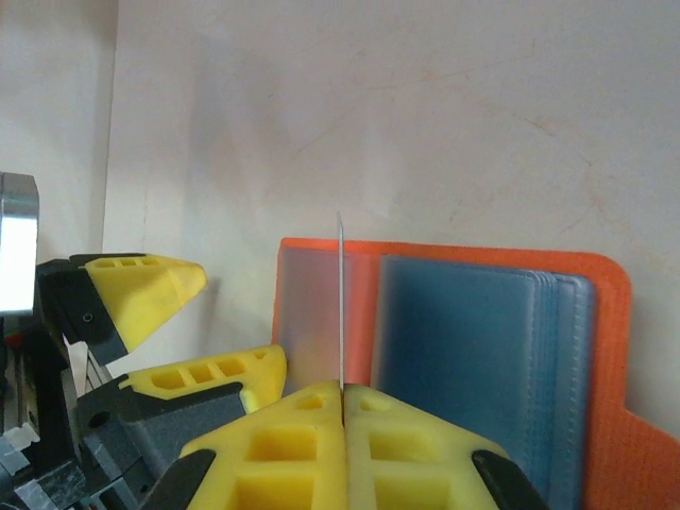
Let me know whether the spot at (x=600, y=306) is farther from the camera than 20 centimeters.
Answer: no
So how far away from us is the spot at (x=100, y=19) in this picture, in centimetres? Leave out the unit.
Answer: 56.6
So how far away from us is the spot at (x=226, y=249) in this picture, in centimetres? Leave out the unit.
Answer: 25.4
